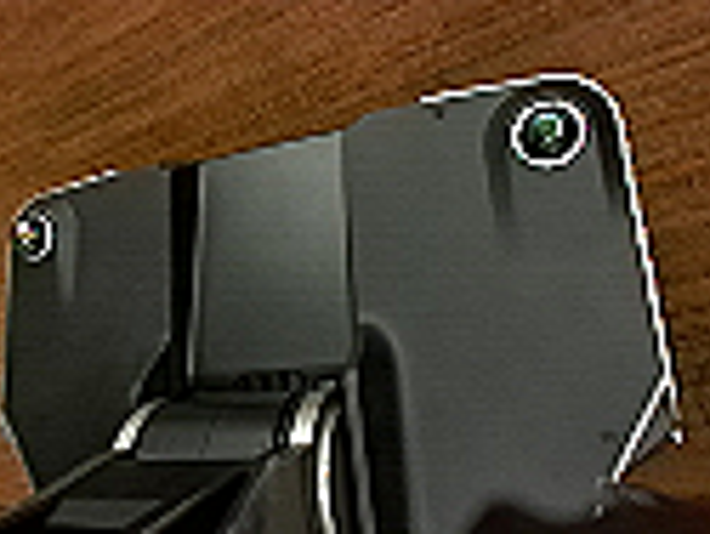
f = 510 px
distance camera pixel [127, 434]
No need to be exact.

approximately 388 millimetres

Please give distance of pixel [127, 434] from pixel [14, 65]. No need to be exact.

approximately 790 millimetres

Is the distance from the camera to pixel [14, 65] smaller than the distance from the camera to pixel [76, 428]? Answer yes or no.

no

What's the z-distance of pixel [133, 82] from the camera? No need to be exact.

approximately 820 millimetres

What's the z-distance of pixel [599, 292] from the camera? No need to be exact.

approximately 381 millimetres

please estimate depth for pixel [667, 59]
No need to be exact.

approximately 588 millimetres

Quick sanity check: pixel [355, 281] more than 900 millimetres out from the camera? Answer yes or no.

no

